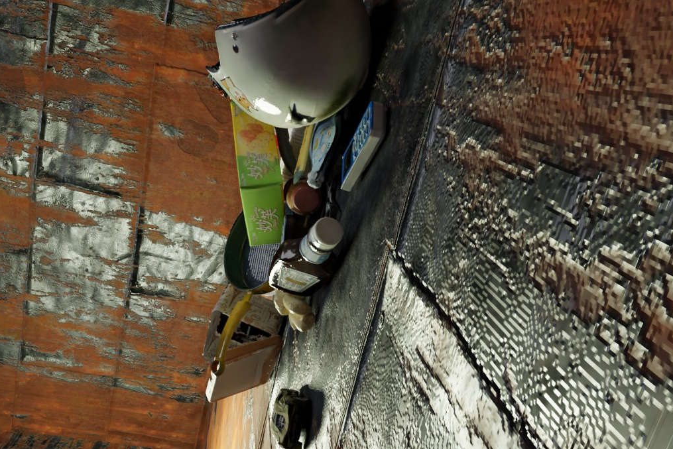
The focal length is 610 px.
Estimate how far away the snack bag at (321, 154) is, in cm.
92.7
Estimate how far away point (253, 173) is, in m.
1.008
